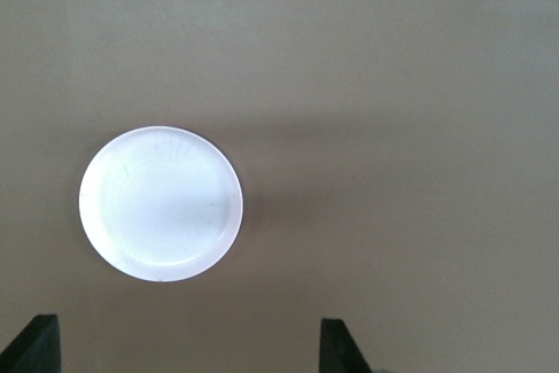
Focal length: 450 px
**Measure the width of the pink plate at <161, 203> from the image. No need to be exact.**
~19 cm

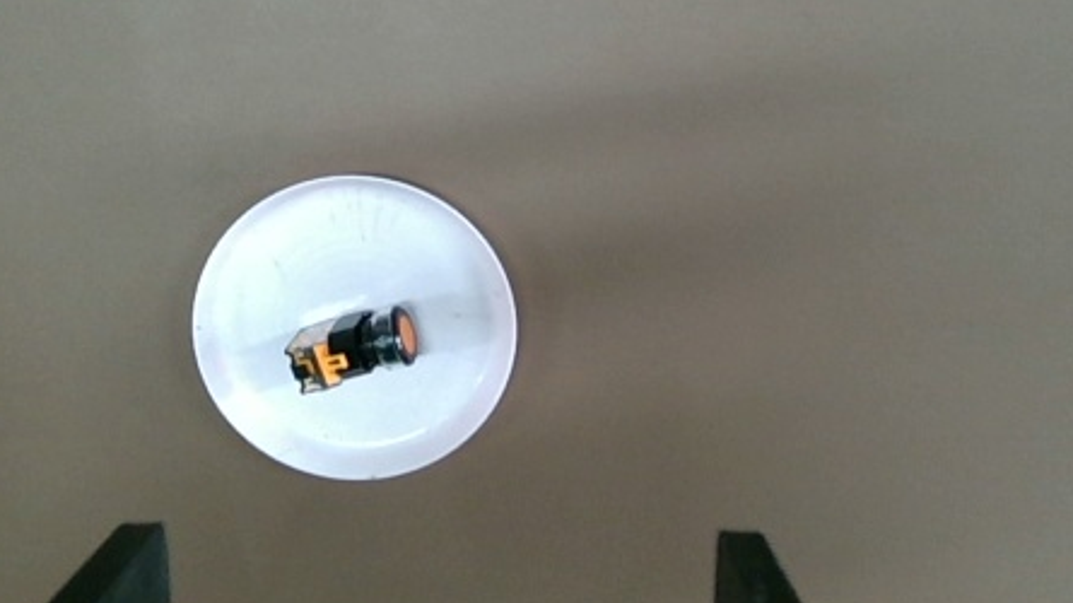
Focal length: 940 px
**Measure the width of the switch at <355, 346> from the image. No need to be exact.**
~3 cm

